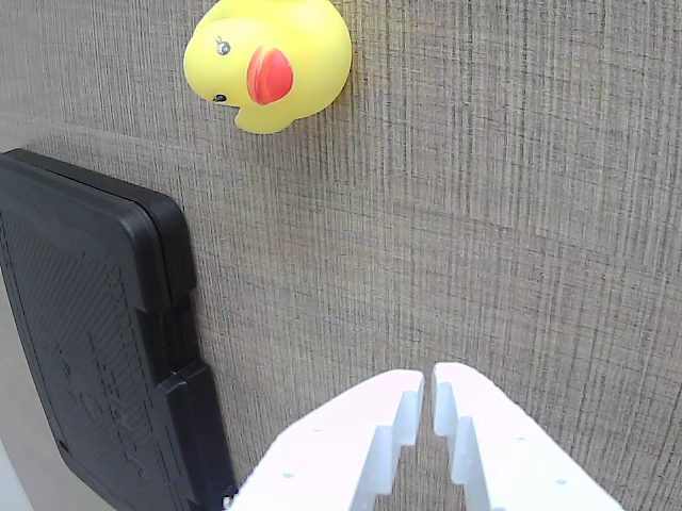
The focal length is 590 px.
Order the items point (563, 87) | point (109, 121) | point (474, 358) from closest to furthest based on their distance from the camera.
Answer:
point (563, 87) < point (474, 358) < point (109, 121)

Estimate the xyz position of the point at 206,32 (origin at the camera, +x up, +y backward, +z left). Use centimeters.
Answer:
(4.3, -10.3, 3.5)

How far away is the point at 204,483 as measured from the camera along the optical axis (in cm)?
18.5

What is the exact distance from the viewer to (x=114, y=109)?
0.166 m

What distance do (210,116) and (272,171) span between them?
0.97 inches

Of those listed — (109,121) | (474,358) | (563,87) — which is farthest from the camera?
(109,121)

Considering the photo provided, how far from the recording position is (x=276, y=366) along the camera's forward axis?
0.170 meters

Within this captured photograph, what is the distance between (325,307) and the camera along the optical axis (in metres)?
0.150

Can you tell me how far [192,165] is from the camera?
0.156m

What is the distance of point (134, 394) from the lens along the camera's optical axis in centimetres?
17.6

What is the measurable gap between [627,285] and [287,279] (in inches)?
3.43

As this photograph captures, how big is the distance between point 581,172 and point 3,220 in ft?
0.715

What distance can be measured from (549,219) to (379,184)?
3.8 centimetres

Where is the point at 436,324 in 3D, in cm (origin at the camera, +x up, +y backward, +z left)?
(-1.6, -13.3, -1.2)

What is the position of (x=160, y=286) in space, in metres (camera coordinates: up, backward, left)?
(-0.010, -0.157, 0.064)

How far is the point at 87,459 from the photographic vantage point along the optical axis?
24.1 cm

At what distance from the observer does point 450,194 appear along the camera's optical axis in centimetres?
11.8

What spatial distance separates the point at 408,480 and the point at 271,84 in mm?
120

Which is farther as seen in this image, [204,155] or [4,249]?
[4,249]

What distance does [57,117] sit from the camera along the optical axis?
186 mm

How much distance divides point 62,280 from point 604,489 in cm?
18.4

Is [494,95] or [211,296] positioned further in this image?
[211,296]
